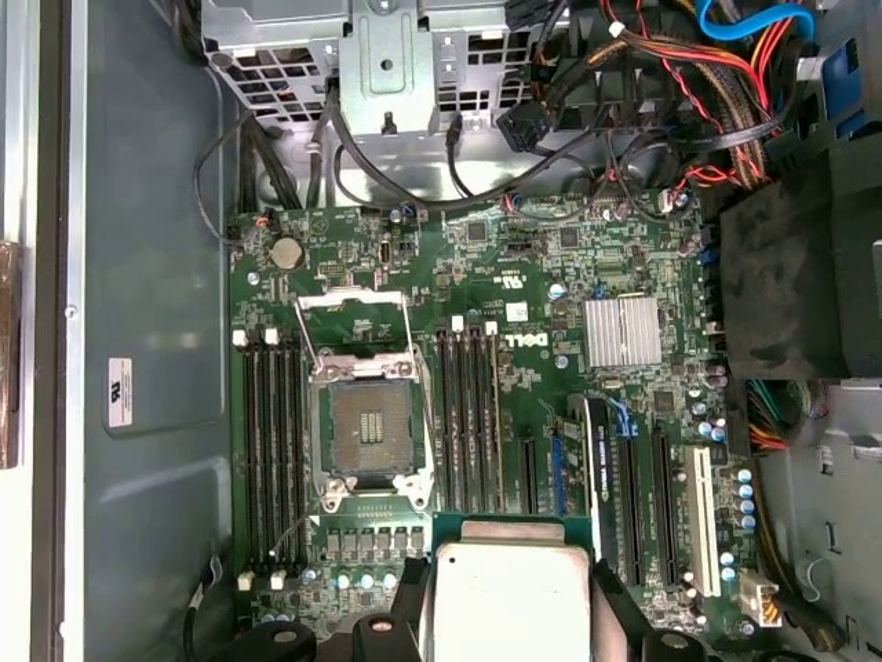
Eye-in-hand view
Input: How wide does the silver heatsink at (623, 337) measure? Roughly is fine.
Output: The silver heatsink at (623, 337): about 4 cm.
